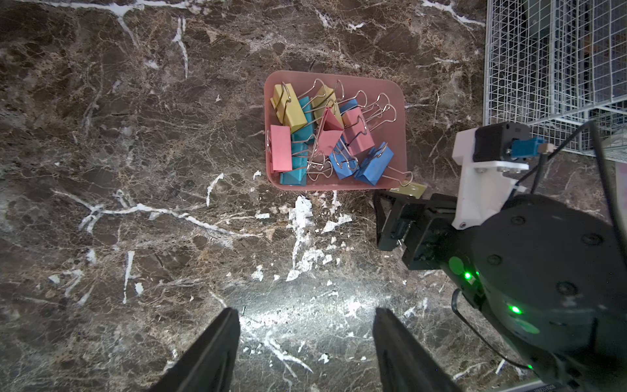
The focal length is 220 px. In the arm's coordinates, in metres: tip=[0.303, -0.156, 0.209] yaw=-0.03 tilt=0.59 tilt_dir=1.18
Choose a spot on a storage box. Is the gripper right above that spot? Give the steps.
Storage box: at (400, 112)
Where the gripper would land: (271, 249)
Gap right in the picture: about 0.190 m
Gap up in the picture: about 0.186 m
Picture right, in the arm's axes = (cos(yaw), sin(yaw)) = (cos(-0.03), sin(-0.03)) = (1.000, -0.030)
Picture up, in the arm's axes = (-sin(yaw), cos(yaw)) = (0.030, 1.000)
Move = gap right * picture right + gap up * picture up = 0.190 * (1.000, -0.030) + 0.186 * (0.030, 1.000) = (0.196, 0.180) m
Goal = tip + move = (0.303, -0.156) + (0.196, 0.180) = (0.499, 0.024) m
Distance to move = sqrt(0.196^2 + 0.180^2) = 0.266 m
Lined up (within 0.02 m)? 0.266 >= 0.02, so no
